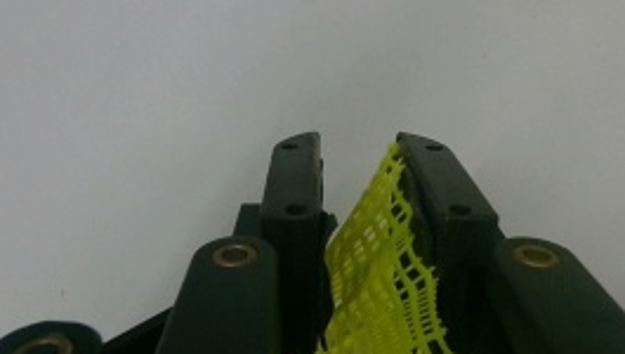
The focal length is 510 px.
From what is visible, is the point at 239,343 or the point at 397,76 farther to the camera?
the point at 397,76

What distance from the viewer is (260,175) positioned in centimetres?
14.5

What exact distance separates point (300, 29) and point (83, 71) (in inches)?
2.84

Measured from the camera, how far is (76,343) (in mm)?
62

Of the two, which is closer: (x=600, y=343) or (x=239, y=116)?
(x=600, y=343)

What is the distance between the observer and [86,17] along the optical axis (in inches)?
6.82

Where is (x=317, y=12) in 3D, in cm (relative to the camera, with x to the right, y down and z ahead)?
(0.1, -4.9, 15.5)

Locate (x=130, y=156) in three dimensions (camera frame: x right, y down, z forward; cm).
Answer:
(-5.5, -0.6, 15.6)

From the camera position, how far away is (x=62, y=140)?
163 millimetres

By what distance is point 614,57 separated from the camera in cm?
13.3

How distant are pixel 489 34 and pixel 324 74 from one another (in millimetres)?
47

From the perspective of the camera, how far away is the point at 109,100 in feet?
0.534

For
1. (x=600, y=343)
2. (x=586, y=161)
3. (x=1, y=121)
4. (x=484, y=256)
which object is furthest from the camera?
(x=1, y=121)

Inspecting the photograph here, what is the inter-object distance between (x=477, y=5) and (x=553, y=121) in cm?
3.9

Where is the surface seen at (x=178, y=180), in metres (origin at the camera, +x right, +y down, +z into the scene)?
(-0.039, 0.001, 0.150)

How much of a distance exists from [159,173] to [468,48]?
0.095 meters

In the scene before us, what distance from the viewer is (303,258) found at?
0.082 m

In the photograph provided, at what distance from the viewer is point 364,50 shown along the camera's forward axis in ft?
0.488

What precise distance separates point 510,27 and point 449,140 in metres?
0.037

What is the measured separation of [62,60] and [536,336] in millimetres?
165

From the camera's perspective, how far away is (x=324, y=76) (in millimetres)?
149

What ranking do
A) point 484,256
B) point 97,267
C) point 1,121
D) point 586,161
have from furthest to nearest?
point 1,121, point 97,267, point 586,161, point 484,256

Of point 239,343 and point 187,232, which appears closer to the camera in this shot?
point 239,343
